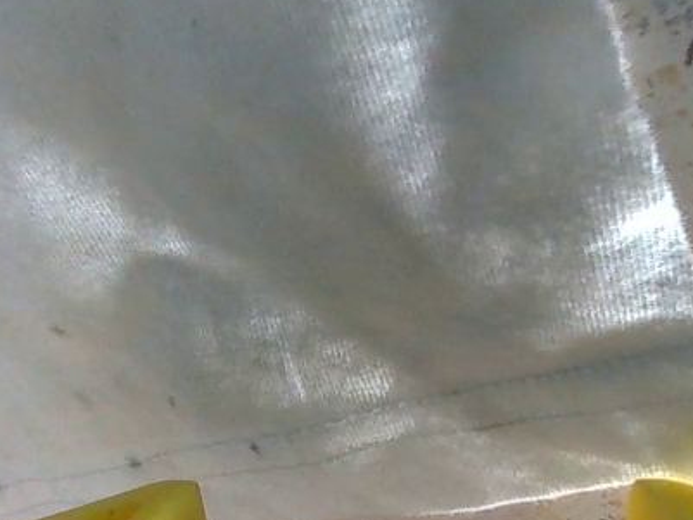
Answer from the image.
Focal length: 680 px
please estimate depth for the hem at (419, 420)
97 mm
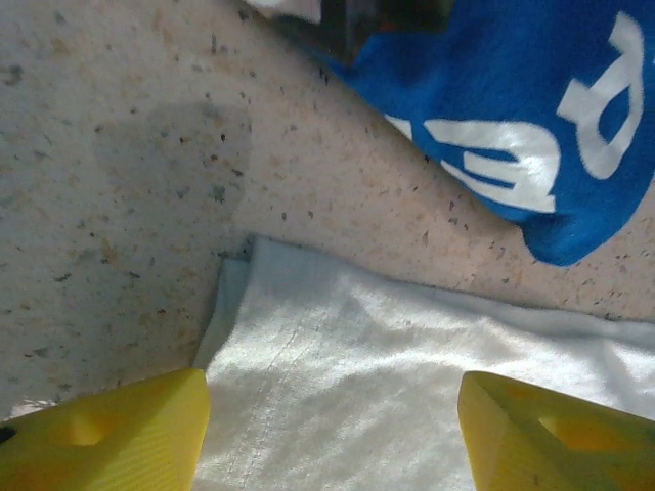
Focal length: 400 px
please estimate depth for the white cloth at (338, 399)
119 mm
